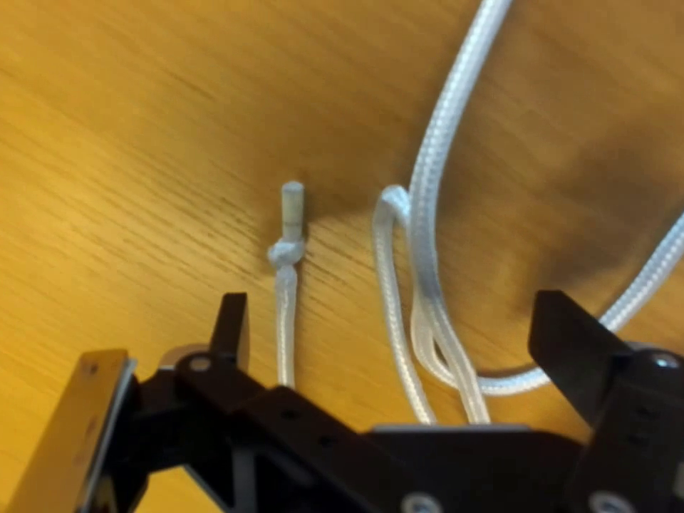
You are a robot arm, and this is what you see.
Compare the depth of pixel x=474, y=392 and pixel x=244, y=53; which is closer to the camera?
Pixel x=244, y=53

Compare the depth of pixel x=30, y=73 and pixel x=73, y=261; which is closer to the camera?
Pixel x=30, y=73

Is pixel x=405, y=260 more than 0.07 metres from where the picture was taken? (yes/no)
Yes

What's the depth to pixel x=379, y=314?
Around 0.179 metres

Distance of pixel x=375, y=259 from the lens?
Around 0.170 metres

